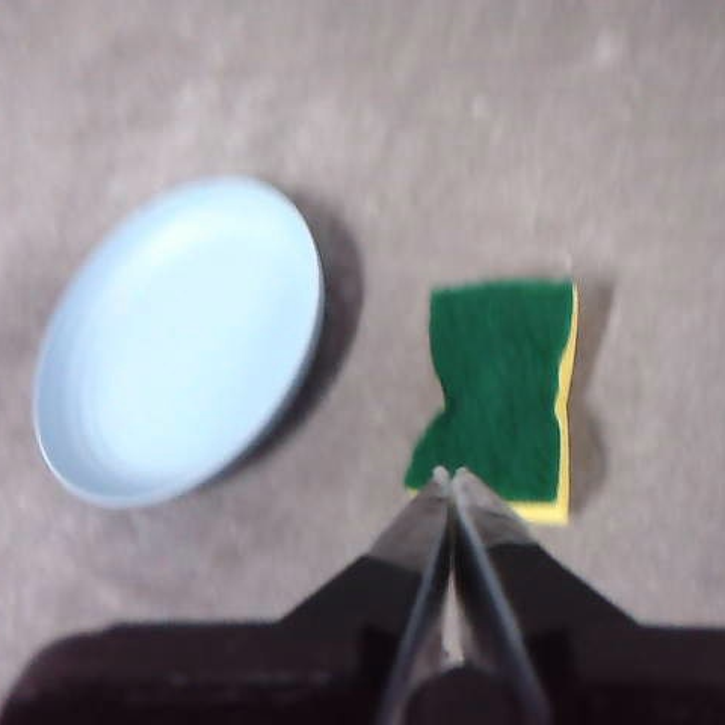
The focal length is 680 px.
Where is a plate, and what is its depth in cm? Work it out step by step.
Position in the image: (177, 348)
Edges: (63, 484), (292, 204)
Apparent size = √((292 − 63)² + (484 − 204)²) = 362 px
Real size ≈ 20.6 cm
Depth = focal length × real size / apparent size = 680 × 20.6 / 362 = 38.7 cm
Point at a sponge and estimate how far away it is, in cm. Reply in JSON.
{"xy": [503, 336], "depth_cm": 28.9}
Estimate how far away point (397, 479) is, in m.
0.326
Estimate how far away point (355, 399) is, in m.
0.352
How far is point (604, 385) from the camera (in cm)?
30.1
